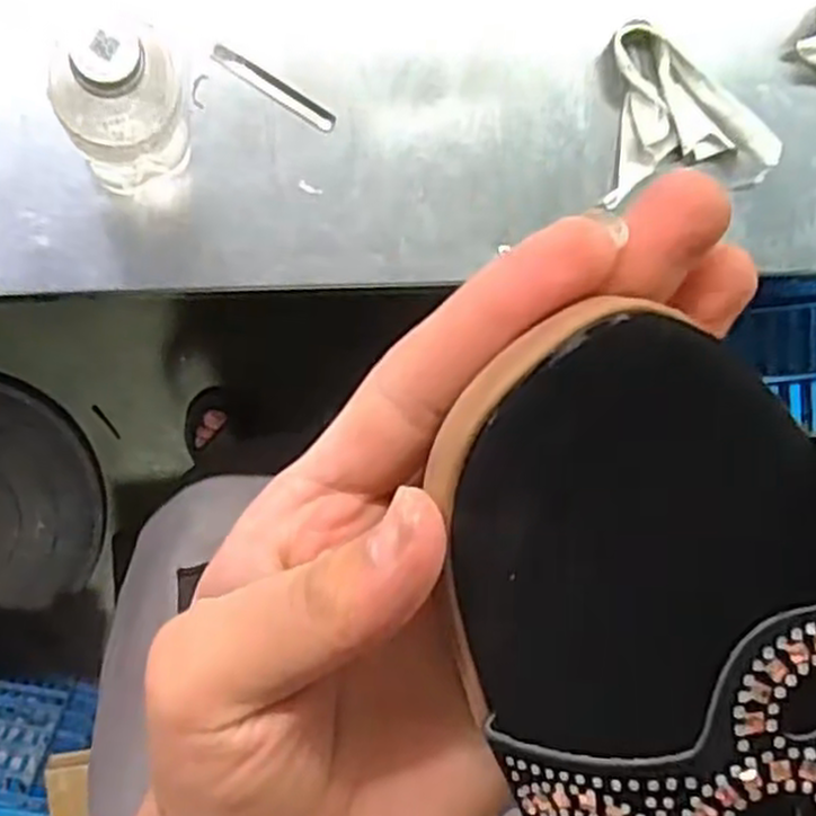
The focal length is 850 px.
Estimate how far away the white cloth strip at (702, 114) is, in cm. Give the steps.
Edges: (616, 30), (615, 207)
Actual size parallel to the image plane: about 11.4 cm
Apparent size = sqrt((616 - 615)^2 + (207 - 30)^2) = 177 px
Depth = focal length * actual size / apparent size = 850 * 11.4 / 177 = 54.7 cm
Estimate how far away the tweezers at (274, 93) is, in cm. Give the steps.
Edges: (213, 47), (334, 127)
Actual size parallel to the image plane: about 9.1 cm
Apparent size = sqrt((334 - 213)^2 + (127 - 47)^2) = 145 px
Depth = focal length * actual size / apparent size = 850 * 9.1 / 145 = 53.3 cm
